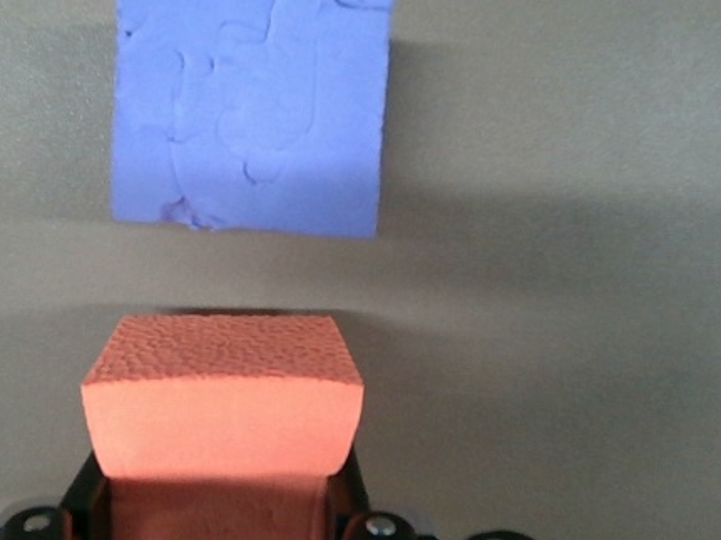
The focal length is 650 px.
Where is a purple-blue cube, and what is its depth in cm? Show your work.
Pixel: (253, 96)
Endpoints: (114, 92), (385, 106)
Size in pixels = √((385 − 114)² + (106 − 92)²) = 271 px
Actual size ≈ 6.1 cm
Distance = focal length × actual size ÷ size in pixels = 650 × 6.1 ÷ 271 = 14.6 cm
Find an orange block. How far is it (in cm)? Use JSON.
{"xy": [223, 418], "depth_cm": 14.0}
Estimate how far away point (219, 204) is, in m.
0.150
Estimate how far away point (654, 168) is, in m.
0.201
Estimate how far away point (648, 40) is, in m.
0.197
